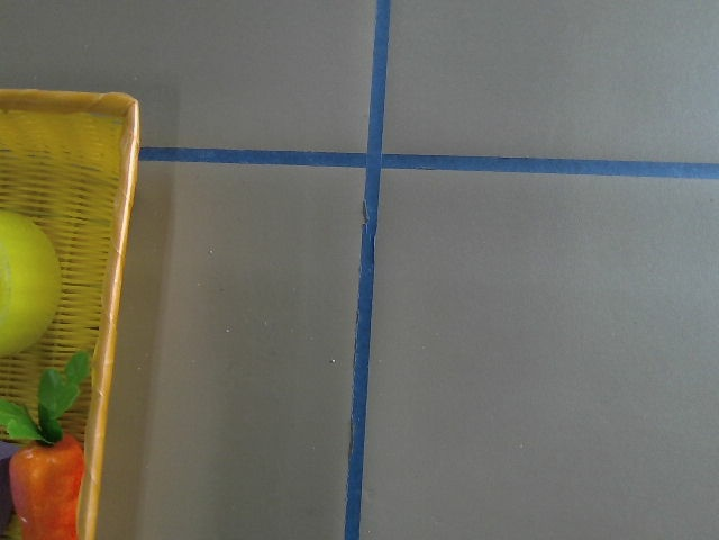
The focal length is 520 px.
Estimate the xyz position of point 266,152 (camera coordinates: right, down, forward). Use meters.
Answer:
(-0.067, -0.083, 0.372)

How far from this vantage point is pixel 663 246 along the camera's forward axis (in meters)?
0.344

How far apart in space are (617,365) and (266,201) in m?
0.263

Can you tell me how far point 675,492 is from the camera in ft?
1.104

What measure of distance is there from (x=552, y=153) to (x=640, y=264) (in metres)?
0.095

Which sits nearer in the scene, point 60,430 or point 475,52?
point 60,430

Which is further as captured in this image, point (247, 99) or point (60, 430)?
point (247, 99)

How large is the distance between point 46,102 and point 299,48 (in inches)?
6.64

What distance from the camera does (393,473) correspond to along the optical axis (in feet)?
1.158

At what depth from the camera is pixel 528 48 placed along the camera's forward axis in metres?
0.359

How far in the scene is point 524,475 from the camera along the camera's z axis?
1.133 feet

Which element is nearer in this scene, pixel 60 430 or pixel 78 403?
pixel 60 430

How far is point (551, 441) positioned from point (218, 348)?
23.5 centimetres

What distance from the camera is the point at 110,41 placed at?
0.387m

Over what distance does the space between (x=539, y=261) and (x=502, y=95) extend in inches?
4.63

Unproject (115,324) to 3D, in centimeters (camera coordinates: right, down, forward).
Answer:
(-14.6, 3.3, 30.9)

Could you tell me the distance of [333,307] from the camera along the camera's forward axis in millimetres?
362

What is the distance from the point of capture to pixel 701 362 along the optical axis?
339 mm

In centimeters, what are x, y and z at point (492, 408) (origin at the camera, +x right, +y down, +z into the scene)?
(8.8, 9.4, 34.9)

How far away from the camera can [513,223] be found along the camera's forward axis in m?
0.354

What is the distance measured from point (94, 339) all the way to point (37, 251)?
71mm
